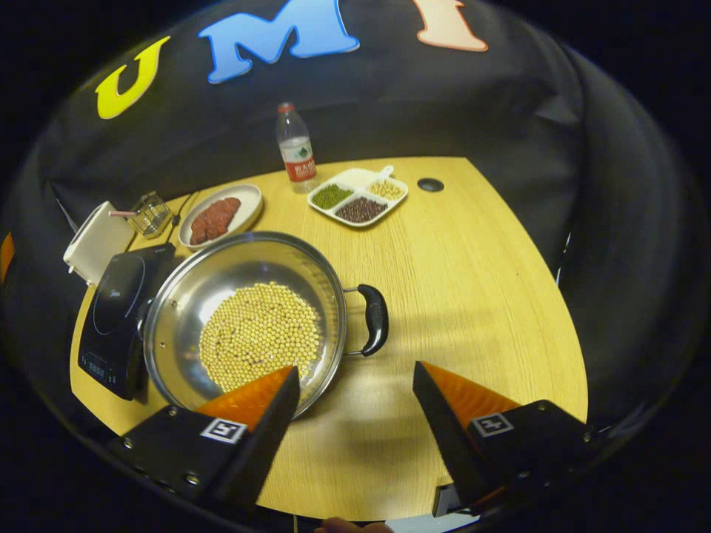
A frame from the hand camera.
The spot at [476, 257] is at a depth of 0.314 metres.
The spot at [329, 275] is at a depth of 0.242 metres.
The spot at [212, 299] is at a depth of 0.303 metres.
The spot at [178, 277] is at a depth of 0.274 metres.
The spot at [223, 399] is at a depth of 0.085 metres.
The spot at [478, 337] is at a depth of 0.240 metres.
